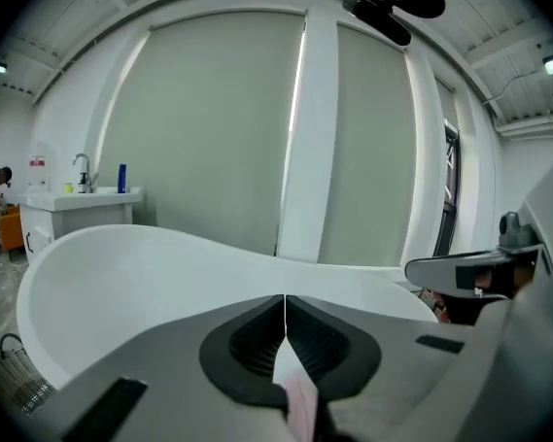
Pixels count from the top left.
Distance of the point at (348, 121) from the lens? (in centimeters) 79.0 centimeters.
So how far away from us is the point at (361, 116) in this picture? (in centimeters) 78.3 centimeters.
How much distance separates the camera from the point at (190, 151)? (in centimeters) 79.6 centimeters.
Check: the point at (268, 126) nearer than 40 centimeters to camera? No.
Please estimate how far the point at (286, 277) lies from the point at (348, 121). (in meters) 1.016 meters.
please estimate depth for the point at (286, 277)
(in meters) 0.691 meters.
